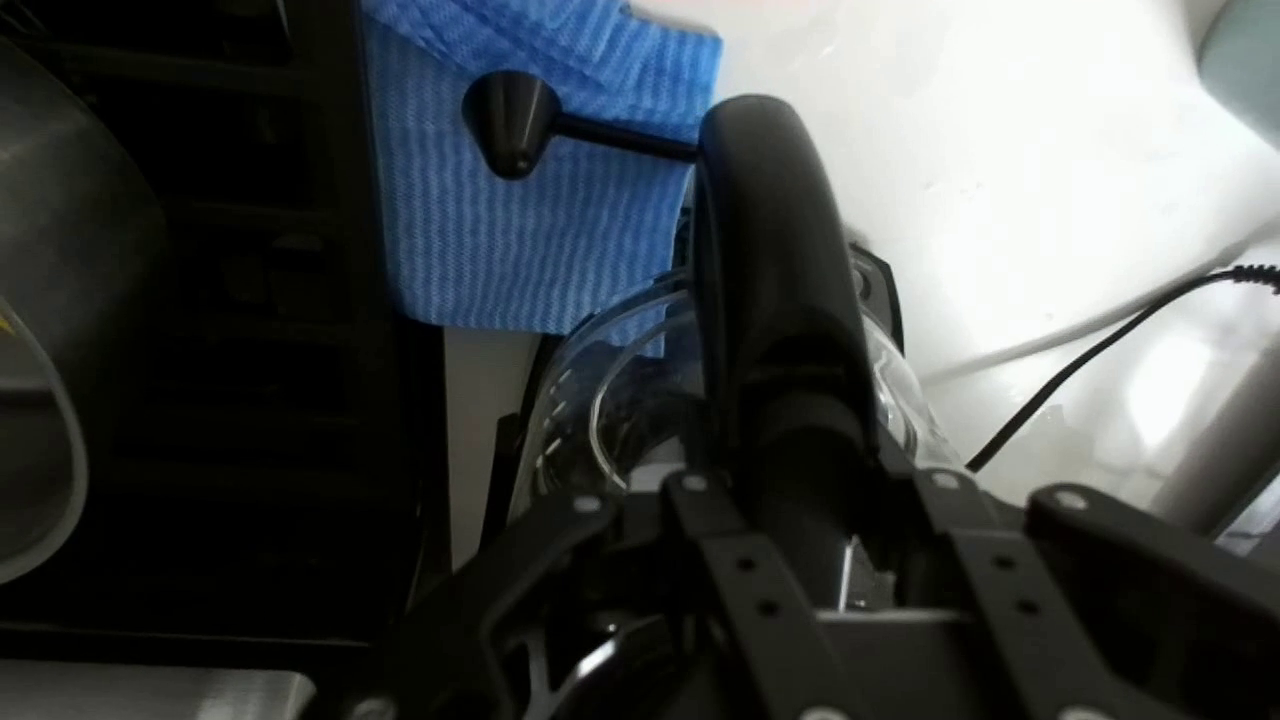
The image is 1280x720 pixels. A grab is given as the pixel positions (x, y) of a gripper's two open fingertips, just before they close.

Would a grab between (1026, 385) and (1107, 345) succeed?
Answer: No

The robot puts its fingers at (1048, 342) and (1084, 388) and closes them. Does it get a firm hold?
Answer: Yes

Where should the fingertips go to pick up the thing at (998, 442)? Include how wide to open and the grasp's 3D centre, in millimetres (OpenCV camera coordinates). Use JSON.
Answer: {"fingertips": [[1003, 369], [1046, 418]], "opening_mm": 46, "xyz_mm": [193, 15, 371]}

